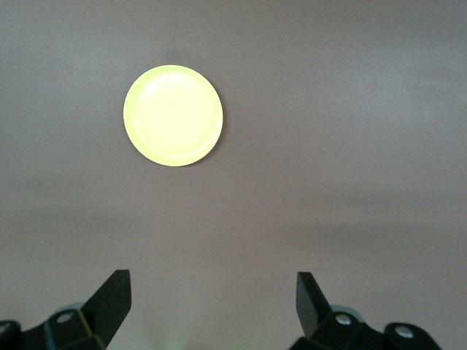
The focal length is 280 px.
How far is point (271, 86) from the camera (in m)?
0.527
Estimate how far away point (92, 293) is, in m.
0.614
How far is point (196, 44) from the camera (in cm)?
51.3
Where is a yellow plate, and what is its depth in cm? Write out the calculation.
Position in the image: (173, 115)
Endpoints: (173, 65), (173, 165)
Apparent span = 165 - 65 = 100 px
Actual span: about 18.5 cm
Distance = focal length * actual span / apparent span = 280 * 18.5 / 100 = 51.8 cm
